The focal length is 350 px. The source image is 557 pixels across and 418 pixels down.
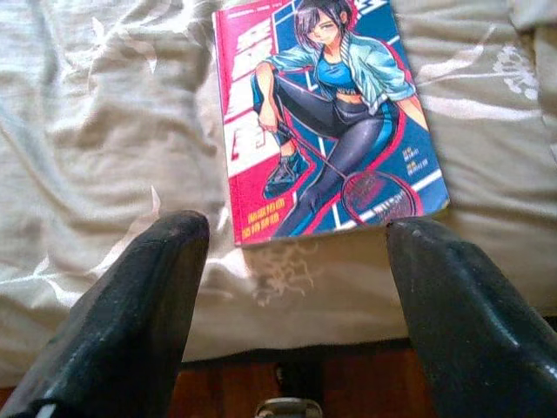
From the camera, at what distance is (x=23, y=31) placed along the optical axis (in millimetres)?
328

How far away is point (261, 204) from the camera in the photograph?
256 millimetres

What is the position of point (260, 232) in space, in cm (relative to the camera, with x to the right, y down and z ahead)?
(-1.1, 1.9, 25.0)

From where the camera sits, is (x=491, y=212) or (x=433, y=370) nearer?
(x=433, y=370)

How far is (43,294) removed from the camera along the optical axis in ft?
0.908

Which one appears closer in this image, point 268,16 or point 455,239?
point 455,239

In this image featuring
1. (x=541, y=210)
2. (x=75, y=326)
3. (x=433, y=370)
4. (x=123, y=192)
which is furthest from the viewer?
(x=123, y=192)

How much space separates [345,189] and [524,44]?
165 millimetres

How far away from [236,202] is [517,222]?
0.672 feet

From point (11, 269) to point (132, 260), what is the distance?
0.937ft

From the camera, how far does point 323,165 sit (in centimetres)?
25.4

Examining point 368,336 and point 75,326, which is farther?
point 368,336

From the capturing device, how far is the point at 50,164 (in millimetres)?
293

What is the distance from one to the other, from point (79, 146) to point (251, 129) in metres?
0.149

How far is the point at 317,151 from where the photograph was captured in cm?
25.8

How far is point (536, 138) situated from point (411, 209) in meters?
0.103

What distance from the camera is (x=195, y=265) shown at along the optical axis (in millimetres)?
90

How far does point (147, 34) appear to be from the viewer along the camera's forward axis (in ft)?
1.018

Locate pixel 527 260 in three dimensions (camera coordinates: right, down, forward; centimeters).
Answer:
(18.1, 3.9, 24.4)

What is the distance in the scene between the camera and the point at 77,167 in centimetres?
28.9

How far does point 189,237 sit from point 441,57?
0.273 metres

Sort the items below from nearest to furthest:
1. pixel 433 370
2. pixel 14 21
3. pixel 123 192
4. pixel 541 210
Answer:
pixel 433 370 < pixel 541 210 < pixel 123 192 < pixel 14 21

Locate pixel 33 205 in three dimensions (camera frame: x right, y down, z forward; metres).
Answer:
(-0.202, -0.001, 0.288)
